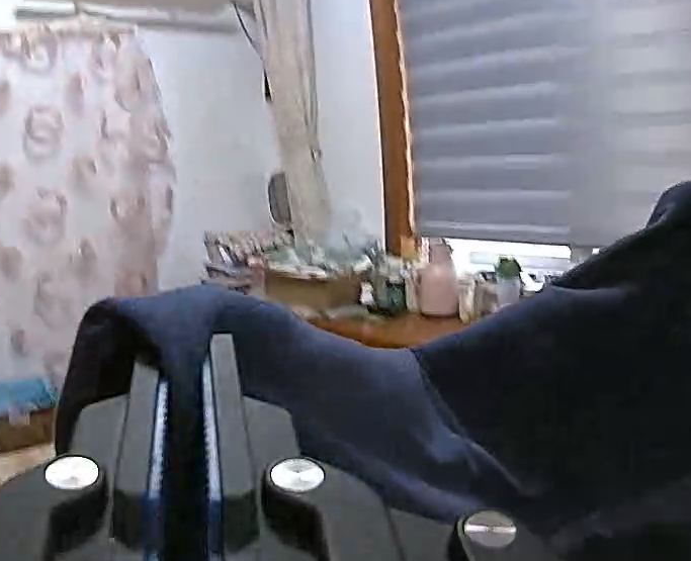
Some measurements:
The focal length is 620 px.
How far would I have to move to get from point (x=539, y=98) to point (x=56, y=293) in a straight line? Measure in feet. 6 ft.
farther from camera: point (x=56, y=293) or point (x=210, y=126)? Point (x=210, y=126).
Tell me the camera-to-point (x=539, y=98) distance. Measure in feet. 7 ft.
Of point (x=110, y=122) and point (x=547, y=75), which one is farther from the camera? Point (x=110, y=122).
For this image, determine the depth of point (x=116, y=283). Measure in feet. 8 ft.
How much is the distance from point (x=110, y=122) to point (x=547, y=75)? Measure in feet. 5 ft.
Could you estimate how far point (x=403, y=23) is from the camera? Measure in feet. 8 ft.
